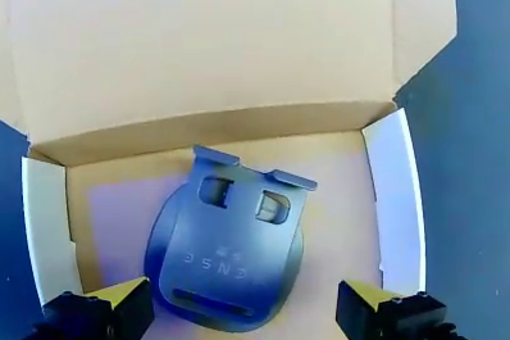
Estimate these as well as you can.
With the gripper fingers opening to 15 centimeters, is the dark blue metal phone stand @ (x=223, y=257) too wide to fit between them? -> No.
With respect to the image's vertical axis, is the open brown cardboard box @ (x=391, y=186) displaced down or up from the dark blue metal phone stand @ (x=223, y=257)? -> Up.
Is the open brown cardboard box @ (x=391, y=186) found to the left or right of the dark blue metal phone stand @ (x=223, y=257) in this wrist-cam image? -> Right.
